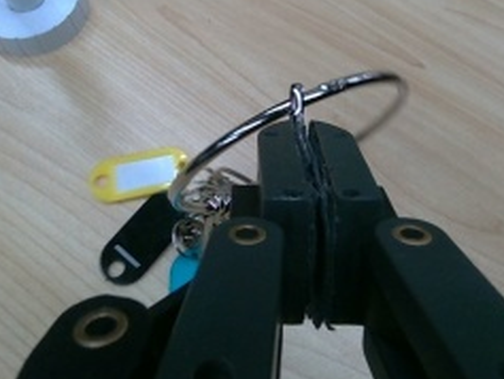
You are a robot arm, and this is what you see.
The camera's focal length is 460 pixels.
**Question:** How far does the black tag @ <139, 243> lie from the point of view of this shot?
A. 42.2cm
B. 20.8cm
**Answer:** B

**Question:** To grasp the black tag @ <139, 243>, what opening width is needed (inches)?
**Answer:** 0.8in

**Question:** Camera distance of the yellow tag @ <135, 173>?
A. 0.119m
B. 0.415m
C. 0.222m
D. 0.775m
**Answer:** C

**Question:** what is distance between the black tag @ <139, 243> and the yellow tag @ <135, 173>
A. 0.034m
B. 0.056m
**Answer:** A

